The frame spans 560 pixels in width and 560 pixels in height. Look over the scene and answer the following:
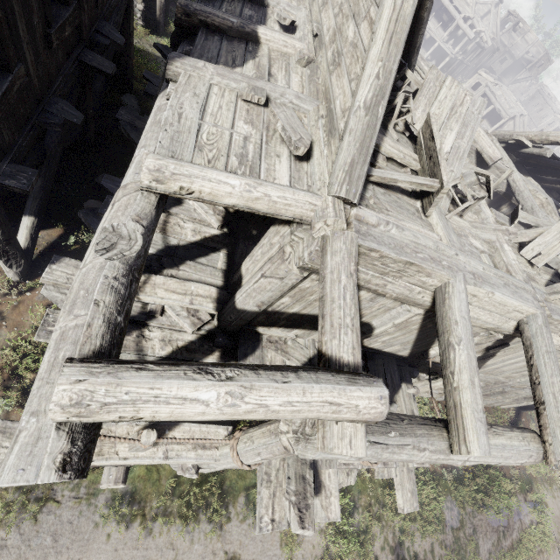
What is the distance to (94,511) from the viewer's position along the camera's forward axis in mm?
5188

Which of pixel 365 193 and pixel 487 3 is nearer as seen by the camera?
pixel 365 193

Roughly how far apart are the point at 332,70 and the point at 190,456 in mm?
6459

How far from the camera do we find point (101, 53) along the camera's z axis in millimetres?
8047

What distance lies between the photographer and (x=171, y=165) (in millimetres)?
3082

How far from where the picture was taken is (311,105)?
4652 mm

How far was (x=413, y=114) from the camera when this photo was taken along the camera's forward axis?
5547 mm

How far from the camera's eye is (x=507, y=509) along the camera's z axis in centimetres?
1015

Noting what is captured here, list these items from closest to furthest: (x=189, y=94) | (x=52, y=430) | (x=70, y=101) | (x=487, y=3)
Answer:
1. (x=52, y=430)
2. (x=189, y=94)
3. (x=70, y=101)
4. (x=487, y=3)

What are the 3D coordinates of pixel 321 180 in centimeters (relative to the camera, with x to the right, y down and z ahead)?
(56, -133, 374)

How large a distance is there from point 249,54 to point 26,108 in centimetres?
397

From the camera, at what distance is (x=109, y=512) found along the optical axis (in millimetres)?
5277

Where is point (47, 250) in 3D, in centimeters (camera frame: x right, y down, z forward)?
(-561, -71, 677)

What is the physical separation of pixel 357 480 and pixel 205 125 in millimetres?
9551

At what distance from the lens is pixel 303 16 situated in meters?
6.43

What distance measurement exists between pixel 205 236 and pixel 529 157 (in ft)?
44.4

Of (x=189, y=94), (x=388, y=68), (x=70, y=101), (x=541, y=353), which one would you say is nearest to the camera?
(x=388, y=68)

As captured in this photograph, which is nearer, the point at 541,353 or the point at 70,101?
the point at 541,353

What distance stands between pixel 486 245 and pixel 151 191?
6.42 metres

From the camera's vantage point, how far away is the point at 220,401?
2.04 m

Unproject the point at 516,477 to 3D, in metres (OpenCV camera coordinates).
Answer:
(10.10, 8.42, 11.95)

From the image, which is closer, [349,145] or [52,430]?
[52,430]

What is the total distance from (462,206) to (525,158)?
998 cm
